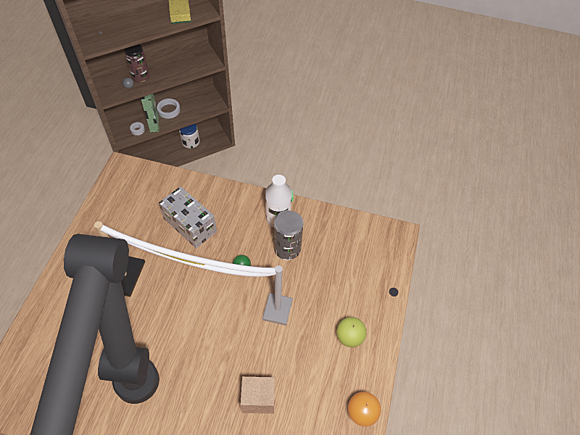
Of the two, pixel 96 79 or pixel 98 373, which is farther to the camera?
pixel 96 79

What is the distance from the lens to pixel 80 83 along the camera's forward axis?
2.611 meters

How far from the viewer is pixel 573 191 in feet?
8.367

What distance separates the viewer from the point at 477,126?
2.759 meters

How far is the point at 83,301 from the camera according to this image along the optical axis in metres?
0.766

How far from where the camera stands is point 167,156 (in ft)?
8.439

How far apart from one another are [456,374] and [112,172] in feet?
4.826

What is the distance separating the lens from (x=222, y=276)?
1.249 meters

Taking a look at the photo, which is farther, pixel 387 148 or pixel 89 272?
pixel 387 148

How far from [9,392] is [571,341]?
200.0cm

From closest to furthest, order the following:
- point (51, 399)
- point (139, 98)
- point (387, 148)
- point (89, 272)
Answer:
point (51, 399), point (89, 272), point (139, 98), point (387, 148)

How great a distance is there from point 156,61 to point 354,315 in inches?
59.19

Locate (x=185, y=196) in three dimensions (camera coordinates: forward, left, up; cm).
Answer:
(127.9, 25.0, 5.1)

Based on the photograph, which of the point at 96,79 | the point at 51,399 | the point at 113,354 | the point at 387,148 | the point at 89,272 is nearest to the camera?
the point at 51,399

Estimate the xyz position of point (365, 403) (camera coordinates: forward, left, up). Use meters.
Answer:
(1.042, -0.146, -0.362)

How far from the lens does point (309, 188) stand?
99.01 inches

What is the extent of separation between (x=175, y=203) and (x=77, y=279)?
50.2cm

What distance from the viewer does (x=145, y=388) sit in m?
1.071

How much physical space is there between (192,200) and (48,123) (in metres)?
1.771

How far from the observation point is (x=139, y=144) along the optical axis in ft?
8.432

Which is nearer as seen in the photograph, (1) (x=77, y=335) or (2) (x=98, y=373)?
(1) (x=77, y=335)

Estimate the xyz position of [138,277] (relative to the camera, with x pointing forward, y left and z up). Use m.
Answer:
(1.239, 0.350, -0.138)

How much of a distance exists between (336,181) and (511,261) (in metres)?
0.852
